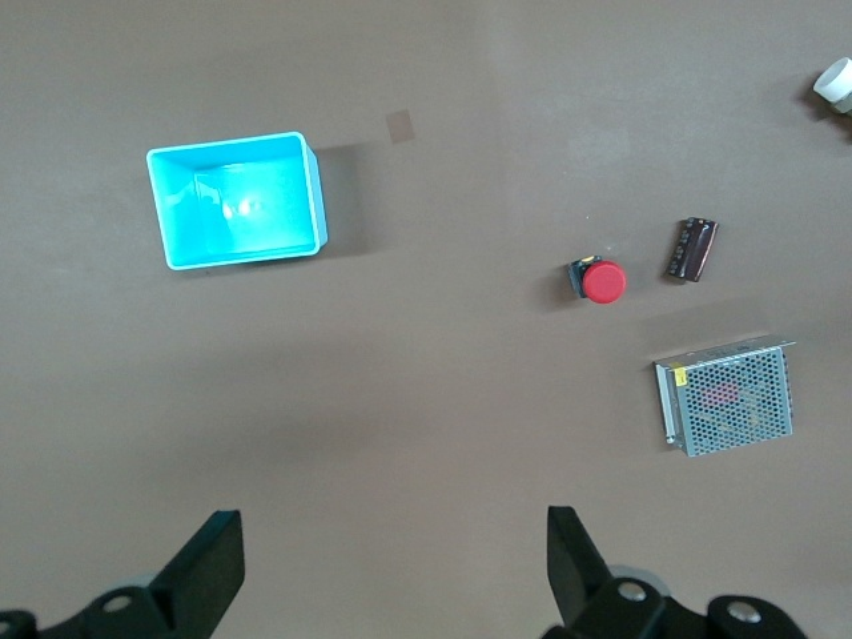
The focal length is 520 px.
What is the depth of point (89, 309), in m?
0.555
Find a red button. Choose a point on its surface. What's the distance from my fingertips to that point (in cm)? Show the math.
Where the fingertips would meet: pixel (397, 520), depth: about 16.4 cm
Red button: pixel (605, 278), depth: about 46.4 cm
Forward = object depth - fingertip depth = 46.4 - 16.4 = 30.0 cm
Right of the fingertips: about 16.8 cm
Down from the fingertips: about -10.4 cm
Total distance = sqrt(forward^2 + right^2 + down^2) = sqrt(30.0^2 + 16.8^2 + (-10.4)^2) = 35.9 cm
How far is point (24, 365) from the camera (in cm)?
56.7
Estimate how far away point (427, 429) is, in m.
0.573
